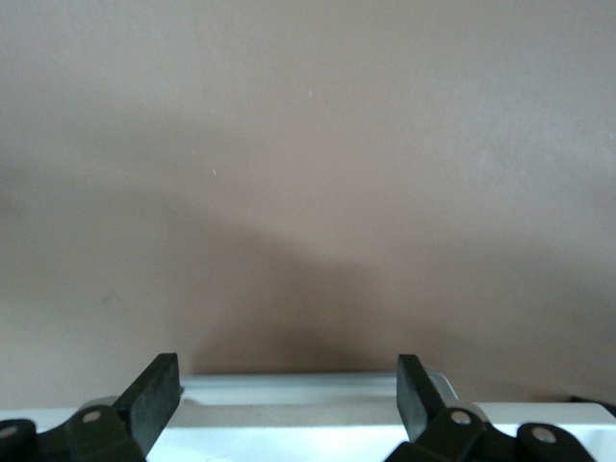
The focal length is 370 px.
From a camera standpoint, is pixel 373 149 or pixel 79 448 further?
pixel 373 149

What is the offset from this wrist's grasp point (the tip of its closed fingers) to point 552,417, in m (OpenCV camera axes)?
(0.141, 0.036, 0.036)

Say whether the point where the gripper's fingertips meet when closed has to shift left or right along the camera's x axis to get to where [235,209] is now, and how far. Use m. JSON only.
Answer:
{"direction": "left", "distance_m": 0.060}

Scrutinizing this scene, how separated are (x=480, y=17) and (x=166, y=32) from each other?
0.26 meters

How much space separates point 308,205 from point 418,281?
127mm

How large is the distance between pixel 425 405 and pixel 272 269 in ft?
0.85

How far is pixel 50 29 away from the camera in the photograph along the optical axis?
31.5 cm

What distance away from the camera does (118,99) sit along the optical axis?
12.87 inches

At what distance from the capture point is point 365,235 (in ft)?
1.14

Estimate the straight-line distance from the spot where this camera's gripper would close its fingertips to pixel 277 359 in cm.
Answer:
23.4

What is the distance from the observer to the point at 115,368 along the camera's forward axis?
402 millimetres

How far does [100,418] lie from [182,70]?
0.29 meters

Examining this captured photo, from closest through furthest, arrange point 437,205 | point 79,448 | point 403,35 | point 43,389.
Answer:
1. point 79,448
2. point 403,35
3. point 437,205
4. point 43,389

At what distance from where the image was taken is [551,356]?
368 millimetres

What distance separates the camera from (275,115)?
322 mm

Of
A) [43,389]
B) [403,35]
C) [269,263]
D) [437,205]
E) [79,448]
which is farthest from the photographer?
[43,389]

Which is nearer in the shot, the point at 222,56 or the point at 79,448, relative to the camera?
the point at 79,448

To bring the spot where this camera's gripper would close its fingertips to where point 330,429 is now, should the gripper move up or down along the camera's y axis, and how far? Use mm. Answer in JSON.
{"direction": "down", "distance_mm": 42}

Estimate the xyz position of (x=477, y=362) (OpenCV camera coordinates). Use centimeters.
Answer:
(16.9, 12.9, 37.5)

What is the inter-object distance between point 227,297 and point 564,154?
1.091 feet

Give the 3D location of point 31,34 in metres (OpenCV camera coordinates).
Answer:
(-0.239, -0.172, 0.317)

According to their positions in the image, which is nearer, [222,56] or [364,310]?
[222,56]

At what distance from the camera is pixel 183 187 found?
1.130ft

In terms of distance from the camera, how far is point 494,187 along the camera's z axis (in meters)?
0.33

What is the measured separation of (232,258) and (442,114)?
229 millimetres

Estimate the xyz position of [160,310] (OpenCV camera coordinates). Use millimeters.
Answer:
(-154, 77, 380)

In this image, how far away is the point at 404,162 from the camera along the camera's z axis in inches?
12.85
